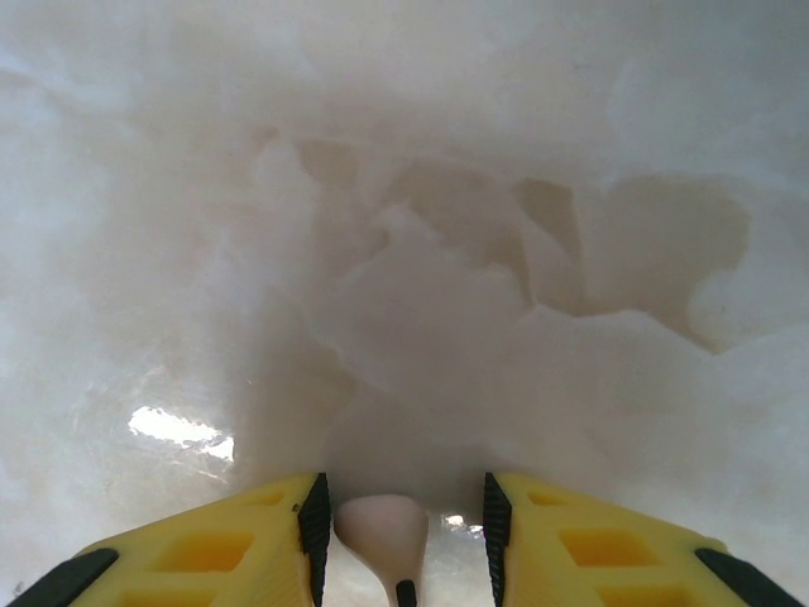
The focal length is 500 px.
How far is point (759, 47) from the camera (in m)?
0.08
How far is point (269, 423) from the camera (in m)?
0.09
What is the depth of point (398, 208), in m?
0.08
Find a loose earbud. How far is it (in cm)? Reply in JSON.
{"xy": [377, 524], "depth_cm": 8.4}
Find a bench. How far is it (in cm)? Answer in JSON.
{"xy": [417, 228], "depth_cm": 8.3}
